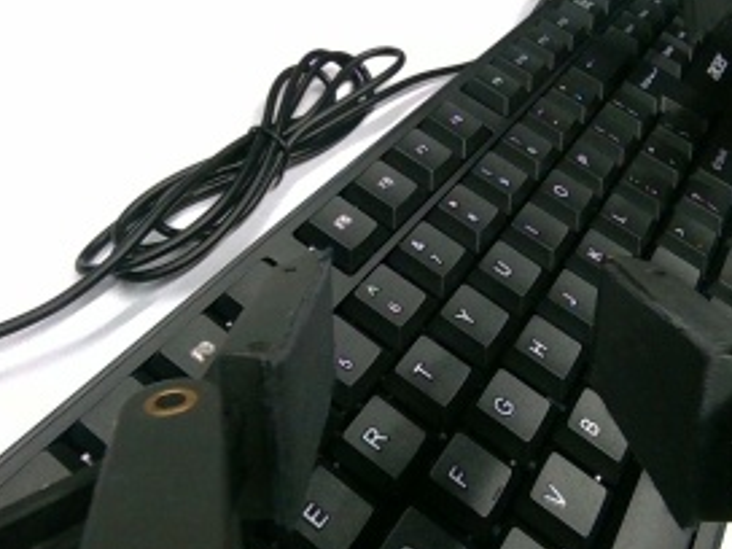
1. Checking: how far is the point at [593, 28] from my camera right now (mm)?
233
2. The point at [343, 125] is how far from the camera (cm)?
20.1
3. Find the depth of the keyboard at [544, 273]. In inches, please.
6.1
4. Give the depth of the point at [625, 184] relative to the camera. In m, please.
0.180
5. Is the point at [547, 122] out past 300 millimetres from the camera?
no
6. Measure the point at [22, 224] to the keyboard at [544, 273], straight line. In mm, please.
144
